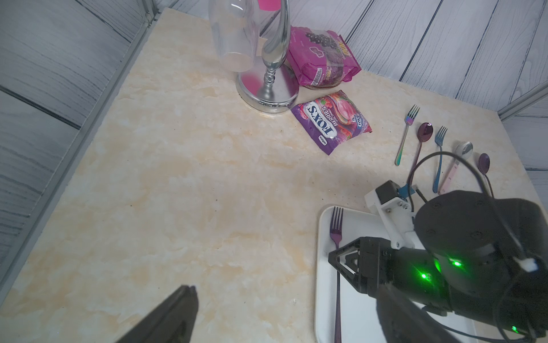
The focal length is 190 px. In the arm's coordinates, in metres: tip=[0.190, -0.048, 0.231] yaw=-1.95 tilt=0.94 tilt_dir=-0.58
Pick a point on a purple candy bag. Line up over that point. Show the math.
Purple candy bag: pixel (320, 57)
Going straight down, the gripper lands at: (241, 278)
Gap right in the picture ≈ 0.136 m
Gap up in the picture ≈ 0.404 m
Picture right, in the arm's axes = (cos(yaw), sin(yaw)) = (cos(-1.95), sin(-1.95)) = (-0.370, -0.929)
Picture up, in the arm's axes = (-sin(yaw), cos(yaw)) = (0.929, -0.370)
Move = gap right · picture right + gap up · picture up = 0.136 · (-0.370, -0.929) + 0.404 · (0.929, -0.370) = (0.325, -0.276) m
New position = tip + move = (0.190, -0.048) + (0.325, -0.276) = (0.515, -0.324) m
Length of the move = √(0.325² + (-0.276)²) = 0.426 m
Lined up before the move (within 0.02 m)? 0.426 ≥ 0.02, so no
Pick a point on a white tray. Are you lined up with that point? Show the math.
White tray: pixel (362, 325)
Going straight down, the gripper lands at: (241, 278)
Gap right in the picture ≈ 0.192 m
Gap up in the picture ≈ -0.064 m
Picture right, in the arm's axes = (cos(yaw), sin(yaw)) = (cos(-1.95), sin(-1.95)) = (-0.370, -0.929)
Picture up, in the arm's axes = (-sin(yaw), cos(yaw)) = (0.929, -0.370)
Move = gap right · picture right + gap up · picture up = 0.192 · (-0.370, -0.929) + (-0.064) · (0.929, -0.370) = (-0.130, -0.155) m
New position = tip + move = (0.190, -0.048) + (-0.130, -0.155) = (0.060, -0.203) m
Length of the move = √((-0.130)² + (-0.155)²) = 0.202 m
Lined up (within 0.02 m)? 0.202 ≥ 0.02, so no
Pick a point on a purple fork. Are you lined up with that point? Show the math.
Purple fork: pixel (335, 227)
Going straight down, the gripper lands at: (241, 278)
Gap right in the picture ≈ 0.159 m
Gap up in the picture ≈ 0.074 m
Picture right, in the arm's axes = (cos(yaw), sin(yaw)) = (cos(-1.95), sin(-1.95)) = (-0.370, -0.929)
Picture up, in the arm's axes = (-sin(yaw), cos(yaw)) = (0.929, -0.370)
Move = gap right · picture right + gap up · picture up = 0.159 · (-0.370, -0.929) + 0.074 · (0.929, -0.370) = (0.010, -0.175) m
New position = tip + move = (0.190, -0.048) + (0.010, -0.175) = (0.200, -0.223) m
Length of the move = √(0.010² + (-0.175)²) = 0.175 m
Lined up (within 0.02 m)? 0.175 ≥ 0.02, so no
